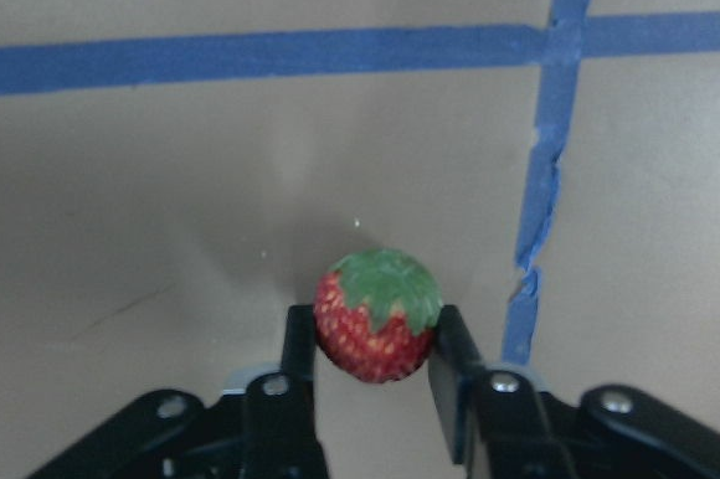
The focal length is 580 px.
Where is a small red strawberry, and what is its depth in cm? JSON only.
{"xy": [376, 299], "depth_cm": 13.9}
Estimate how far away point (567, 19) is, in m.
0.14
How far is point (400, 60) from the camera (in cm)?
13.4
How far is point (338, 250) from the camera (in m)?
0.15
